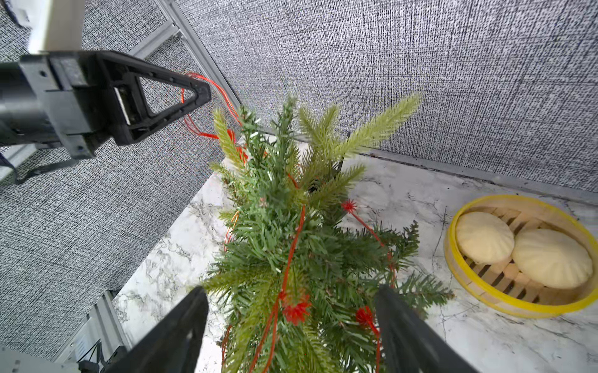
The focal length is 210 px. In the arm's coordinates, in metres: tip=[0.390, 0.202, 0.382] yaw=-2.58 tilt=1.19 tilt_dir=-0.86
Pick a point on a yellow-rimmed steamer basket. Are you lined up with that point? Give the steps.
Yellow-rimmed steamer basket: at (485, 291)
Spot straight below the gripper: (367, 351)
Gap right in the image ≈ 0.183 m
Gap up in the image ≈ 0.061 m
Image right, in the arm's axes = (cos(yaw), sin(yaw)) = (cos(-2.58), sin(-2.58)) = (-0.846, -0.533)
Image up, in the arm's axes = (-sin(yaw), cos(yaw)) = (0.533, -0.846)
Move = gap right · image right + gap up · image up = 0.183 · (-0.846, -0.533) + 0.061 · (0.533, -0.846) = (-0.122, -0.149) m
Target = tip + move = (0.390, 0.202) + (-0.122, -0.149) = (0.268, 0.053) m
Length of the move = √((-0.122)² + (-0.149)²) = 0.193 m
Lined up (within 0.02 m)? 0.193 ≥ 0.02, so no
